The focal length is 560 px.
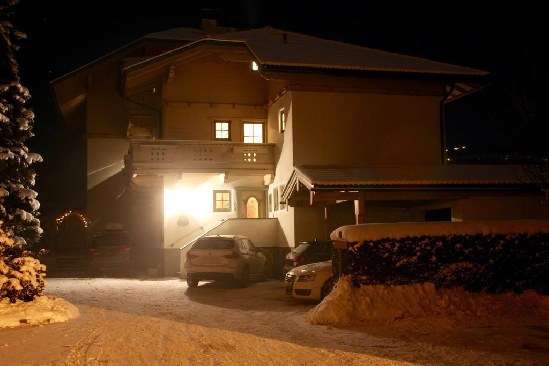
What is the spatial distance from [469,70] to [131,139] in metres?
19.6

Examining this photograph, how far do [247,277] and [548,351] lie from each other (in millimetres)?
11808

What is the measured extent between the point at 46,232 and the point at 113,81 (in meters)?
11.0

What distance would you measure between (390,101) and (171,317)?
1477 cm

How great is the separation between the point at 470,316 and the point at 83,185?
41.0 metres

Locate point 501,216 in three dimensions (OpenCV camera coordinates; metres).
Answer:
(7.75, 1.14, 19.00)

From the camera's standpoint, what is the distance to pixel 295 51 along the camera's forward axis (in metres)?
24.0

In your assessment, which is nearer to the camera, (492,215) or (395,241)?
(395,241)

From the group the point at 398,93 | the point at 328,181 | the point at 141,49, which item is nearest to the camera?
the point at 328,181

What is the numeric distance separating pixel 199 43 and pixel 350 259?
15594 mm

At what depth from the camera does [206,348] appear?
8.73m

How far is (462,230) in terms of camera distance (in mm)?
12008

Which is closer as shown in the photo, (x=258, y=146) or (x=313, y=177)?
(x=313, y=177)

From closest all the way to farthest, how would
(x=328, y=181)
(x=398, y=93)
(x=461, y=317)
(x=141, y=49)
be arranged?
(x=461, y=317)
(x=328, y=181)
(x=398, y=93)
(x=141, y=49)

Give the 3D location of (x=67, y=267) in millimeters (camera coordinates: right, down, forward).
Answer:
(-10812, 4431, 29062)

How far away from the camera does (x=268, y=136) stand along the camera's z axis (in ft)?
85.0

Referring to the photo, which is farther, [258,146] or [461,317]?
[258,146]

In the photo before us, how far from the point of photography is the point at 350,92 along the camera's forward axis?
75.4ft

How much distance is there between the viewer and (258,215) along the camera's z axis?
2700 centimetres

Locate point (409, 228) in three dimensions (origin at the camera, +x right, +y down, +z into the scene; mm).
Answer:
(2873, 959, 11836)

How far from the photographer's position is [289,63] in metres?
21.7

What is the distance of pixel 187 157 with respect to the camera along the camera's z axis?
2350cm

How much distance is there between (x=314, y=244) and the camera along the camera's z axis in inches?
676
